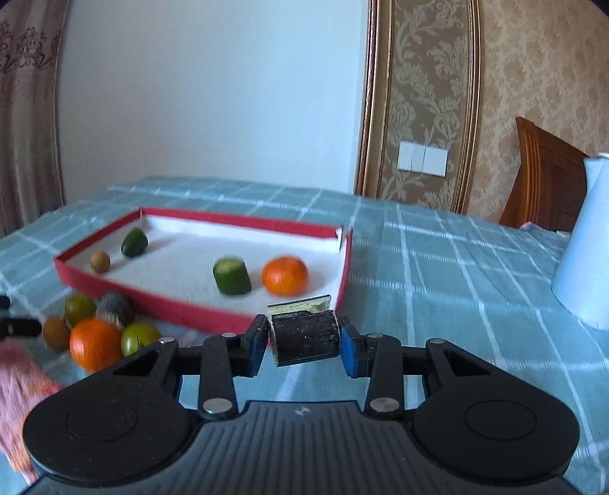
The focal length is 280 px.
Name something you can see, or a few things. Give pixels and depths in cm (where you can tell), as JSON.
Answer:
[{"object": "red tray", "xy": [168, 307], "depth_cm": 20.6}, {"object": "white jug", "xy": [586, 248]}, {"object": "wooden chair", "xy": [544, 183]}, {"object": "small brown fruit", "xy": [100, 262], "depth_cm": 26.3}]

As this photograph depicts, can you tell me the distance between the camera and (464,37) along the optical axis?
0.61 metres

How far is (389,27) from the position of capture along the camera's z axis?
62.0 cm

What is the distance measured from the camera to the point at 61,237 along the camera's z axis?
1.155 feet

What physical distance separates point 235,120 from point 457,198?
30.86 inches

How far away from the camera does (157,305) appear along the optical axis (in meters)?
0.21

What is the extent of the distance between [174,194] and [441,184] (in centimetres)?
79.3

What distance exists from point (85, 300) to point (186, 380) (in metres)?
0.12

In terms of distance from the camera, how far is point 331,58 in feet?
2.45

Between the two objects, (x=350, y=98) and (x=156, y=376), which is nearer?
(x=156, y=376)

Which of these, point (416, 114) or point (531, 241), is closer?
point (531, 241)

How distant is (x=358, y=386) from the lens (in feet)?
0.59

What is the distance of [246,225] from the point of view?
0.37m

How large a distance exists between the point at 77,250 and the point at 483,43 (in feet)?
4.09

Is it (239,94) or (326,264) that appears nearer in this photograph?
(326,264)

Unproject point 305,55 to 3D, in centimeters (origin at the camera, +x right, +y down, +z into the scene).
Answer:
(1.1, -62.5, 74.1)

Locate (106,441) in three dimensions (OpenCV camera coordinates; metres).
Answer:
(-0.038, 0.036, 0.036)

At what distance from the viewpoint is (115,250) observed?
0.32m
